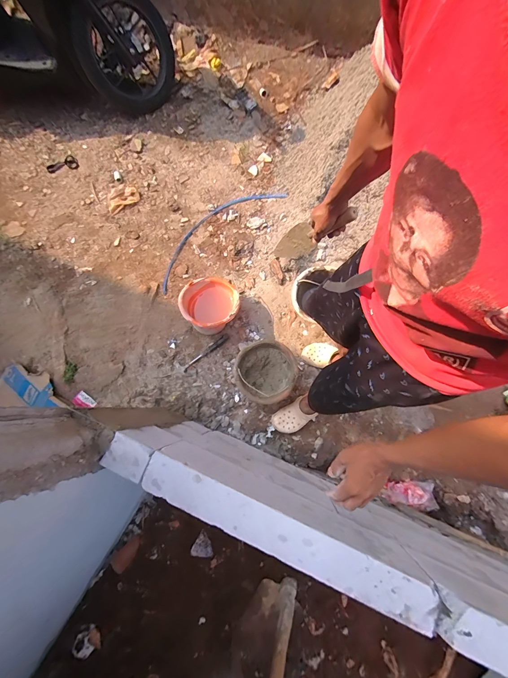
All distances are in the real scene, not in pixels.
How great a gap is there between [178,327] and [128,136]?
1.11m

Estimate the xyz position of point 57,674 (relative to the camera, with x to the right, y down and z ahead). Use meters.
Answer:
(-0.627, 1.070, 0.900)

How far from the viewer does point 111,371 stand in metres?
1.14

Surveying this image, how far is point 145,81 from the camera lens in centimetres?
151.8

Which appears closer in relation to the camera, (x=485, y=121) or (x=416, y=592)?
(x=485, y=121)

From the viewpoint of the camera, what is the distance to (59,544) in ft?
3.23

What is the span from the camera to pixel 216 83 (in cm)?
150.7

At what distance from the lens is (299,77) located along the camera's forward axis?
147.0 centimetres

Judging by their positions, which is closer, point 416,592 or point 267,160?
point 416,592

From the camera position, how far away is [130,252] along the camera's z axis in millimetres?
1400

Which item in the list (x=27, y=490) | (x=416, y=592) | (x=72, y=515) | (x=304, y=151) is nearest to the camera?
(x=27, y=490)

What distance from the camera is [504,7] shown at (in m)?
0.14

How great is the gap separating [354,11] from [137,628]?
2.69m

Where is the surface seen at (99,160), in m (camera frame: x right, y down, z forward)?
(-0.839, -0.971, 1.534)

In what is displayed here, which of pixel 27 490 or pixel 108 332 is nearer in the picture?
pixel 27 490

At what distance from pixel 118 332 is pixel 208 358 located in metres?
0.41

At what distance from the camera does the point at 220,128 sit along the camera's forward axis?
1.50 metres

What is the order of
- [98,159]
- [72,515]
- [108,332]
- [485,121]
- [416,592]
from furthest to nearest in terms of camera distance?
[98,159] > [108,332] > [72,515] > [416,592] > [485,121]

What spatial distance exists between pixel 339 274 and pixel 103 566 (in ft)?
4.14

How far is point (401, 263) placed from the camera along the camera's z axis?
28.6 cm

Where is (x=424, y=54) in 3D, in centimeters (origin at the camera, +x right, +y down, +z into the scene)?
(11.4, -19.1, 18.9)

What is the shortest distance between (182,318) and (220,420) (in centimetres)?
49.8

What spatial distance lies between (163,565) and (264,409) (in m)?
0.66
